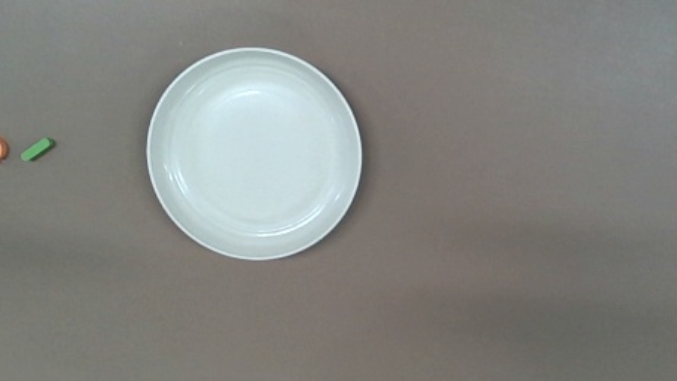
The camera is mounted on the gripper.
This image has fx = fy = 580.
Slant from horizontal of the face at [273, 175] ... 1°
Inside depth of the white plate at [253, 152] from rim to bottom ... 1.7 cm
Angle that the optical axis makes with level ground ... 79°
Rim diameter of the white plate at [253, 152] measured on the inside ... 18.8 cm
